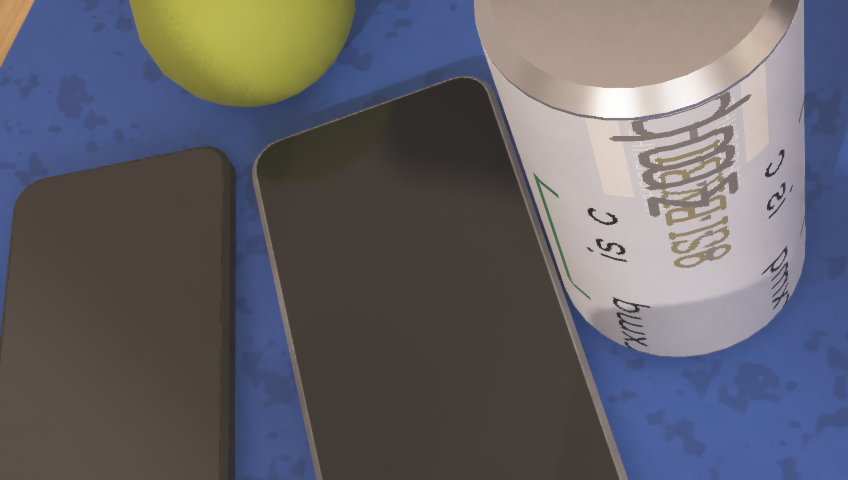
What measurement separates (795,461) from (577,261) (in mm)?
75

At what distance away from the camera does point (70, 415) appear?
38.7 centimetres

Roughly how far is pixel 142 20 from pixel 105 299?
8.3 centimetres

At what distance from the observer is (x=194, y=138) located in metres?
0.43

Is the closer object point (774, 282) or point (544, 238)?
point (774, 282)

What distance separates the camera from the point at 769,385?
34.9 cm

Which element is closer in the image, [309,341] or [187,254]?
[309,341]

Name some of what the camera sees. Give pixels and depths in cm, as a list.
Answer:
- can (661, 158): 27.0 cm

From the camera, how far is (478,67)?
0.42 metres

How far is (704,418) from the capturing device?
34.9cm

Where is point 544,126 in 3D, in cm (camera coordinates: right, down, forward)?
(2.4, -2.3, 27.4)

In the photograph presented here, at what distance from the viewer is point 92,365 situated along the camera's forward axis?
393 millimetres

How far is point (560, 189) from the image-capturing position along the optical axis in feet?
0.97

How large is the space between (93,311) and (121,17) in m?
0.12

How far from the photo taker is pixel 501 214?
0.38 m

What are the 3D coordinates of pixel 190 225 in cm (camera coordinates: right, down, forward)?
(-7.0, -0.4, 40.8)

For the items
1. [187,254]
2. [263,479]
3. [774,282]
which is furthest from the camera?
[187,254]

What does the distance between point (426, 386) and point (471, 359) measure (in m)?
0.01
